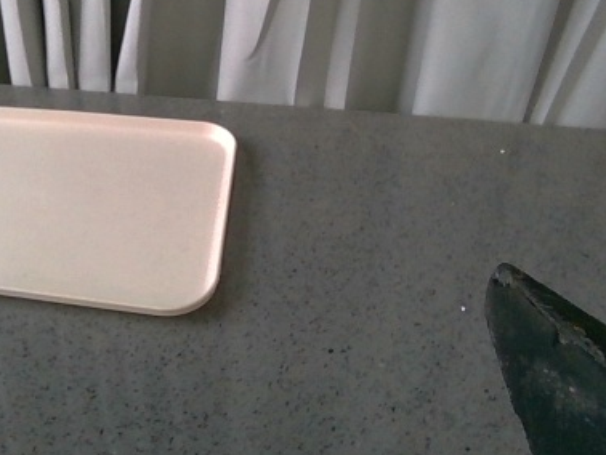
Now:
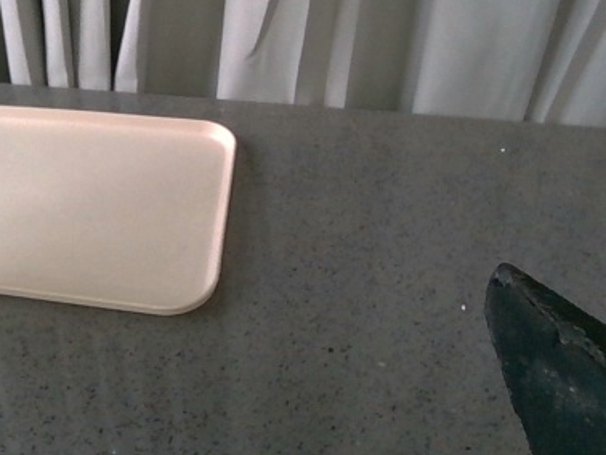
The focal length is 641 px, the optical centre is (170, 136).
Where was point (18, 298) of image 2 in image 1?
[19, 299]
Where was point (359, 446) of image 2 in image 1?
[360, 446]
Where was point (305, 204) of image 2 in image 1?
[305, 205]
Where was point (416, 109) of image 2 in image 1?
[415, 111]
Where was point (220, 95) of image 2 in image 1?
[220, 96]
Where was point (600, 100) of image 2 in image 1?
[599, 101]
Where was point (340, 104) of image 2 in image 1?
[340, 106]
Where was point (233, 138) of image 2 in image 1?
[233, 139]
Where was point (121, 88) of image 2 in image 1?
[121, 90]
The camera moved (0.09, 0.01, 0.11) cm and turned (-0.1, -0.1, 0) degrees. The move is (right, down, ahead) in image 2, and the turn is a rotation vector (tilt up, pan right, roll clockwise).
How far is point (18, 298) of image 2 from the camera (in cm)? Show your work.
In image 1: (19, 299)
Lens distortion: small
With the camera's turn undone = (19, 299) rotated by (0.1, 0.1, 0) degrees = (20, 298)
Parallax in x = 20 - 18 = 2 px, too small to triangulate
Depth ~ 42.9 cm
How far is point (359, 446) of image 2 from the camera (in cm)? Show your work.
In image 1: (360, 446)
Lens distortion: small
With the camera's turn undone = (360, 446) rotated by (0.1, 0.1, 0) degrees = (361, 445)
Parallax in x = 361 - 359 = 2 px, too small to triangulate
Depth ~ 33.3 cm
